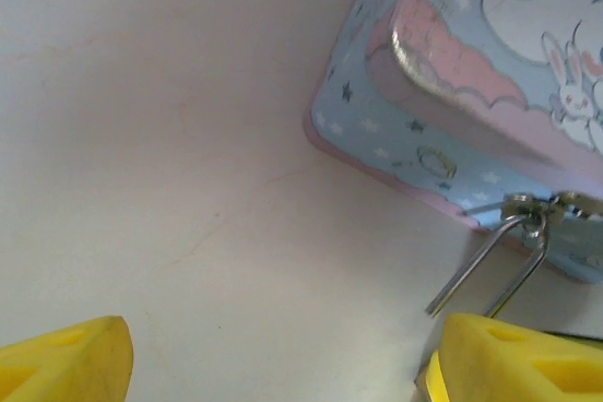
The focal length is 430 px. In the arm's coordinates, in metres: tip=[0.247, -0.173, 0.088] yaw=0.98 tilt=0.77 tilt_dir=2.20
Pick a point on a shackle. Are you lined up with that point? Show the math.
Shackle: at (492, 260)
Where the gripper would land if it went straight down: (225, 314)
Error right in the picture ≈ 0.124 m
Error up in the picture ≈ 0.021 m
Picture right, in the arm's axes = (cos(yaw), sin(yaw)) = (cos(0.98), sin(0.98)) = (0.557, 0.830)
Picture up, in the arm's axes = (-sin(yaw), cos(yaw)) = (-0.830, 0.557)
Move = error right * picture right + error up * picture up = 0.124 * (0.557, 0.830) + 0.021 * (-0.830, 0.557) = (0.052, 0.115) m
Target = tip + move = (0.247, -0.173) + (0.052, 0.115) = (0.299, -0.058) m
Distance to move = sqrt(0.052^2 + 0.115^2) = 0.126 m
Lined up (within 0.02 m)? 0.126 >= 0.02, so no
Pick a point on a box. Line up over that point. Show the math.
Box: at (495, 58)
Where the gripper would land if it went straight down: (225, 314)
Error right in the picture ≈ 0.061 m
Error up in the picture ≈ 0.074 m
Picture right, in the arm's axes = (cos(yaw), sin(yaw)) = (cos(0.98), sin(0.98)) = (0.557, 0.830)
Picture up, in the arm's axes = (-sin(yaw), cos(yaw)) = (-0.830, 0.557)
Move = error right * picture right + error up * picture up = 0.061 * (0.557, 0.830) + 0.074 * (-0.830, 0.557) = (-0.027, 0.092) m
Target = tip + move = (0.247, -0.173) + (-0.027, 0.092) = (0.220, -0.081) m
Distance to move = sqrt((-0.027)^2 + 0.092^2) = 0.096 m
Lined up before the move (within 0.02 m)? 0.096 >= 0.02, so no
